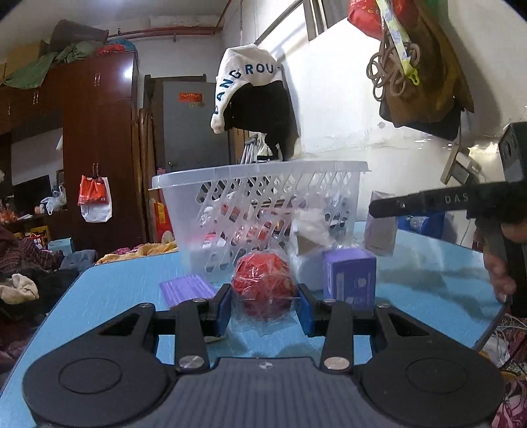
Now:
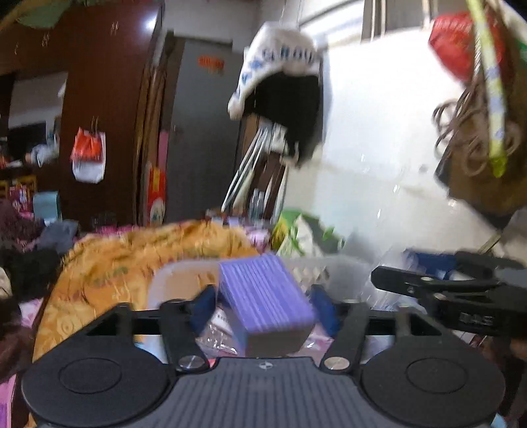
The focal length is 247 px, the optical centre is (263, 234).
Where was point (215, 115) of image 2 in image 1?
[204, 144]
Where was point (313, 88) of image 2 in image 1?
[280, 92]
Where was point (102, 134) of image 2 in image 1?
[104, 178]
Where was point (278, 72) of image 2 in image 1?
[246, 84]
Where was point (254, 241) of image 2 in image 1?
hidden
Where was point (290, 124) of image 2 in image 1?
[267, 128]
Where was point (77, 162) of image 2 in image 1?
[85, 206]
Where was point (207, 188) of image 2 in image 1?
hidden
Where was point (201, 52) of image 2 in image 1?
[179, 89]
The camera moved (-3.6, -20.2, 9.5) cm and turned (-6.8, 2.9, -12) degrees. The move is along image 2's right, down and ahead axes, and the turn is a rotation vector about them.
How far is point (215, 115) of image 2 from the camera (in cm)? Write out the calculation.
Same point in image 1: (204, 144)
Lens distortion: too large to triangulate
Estimated depth ≈ 232.0 cm
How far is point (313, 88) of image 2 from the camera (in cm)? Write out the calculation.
Same point in image 1: (280, 92)
Lens distortion: too large to triangulate
Estimated depth ≈ 115.5 cm
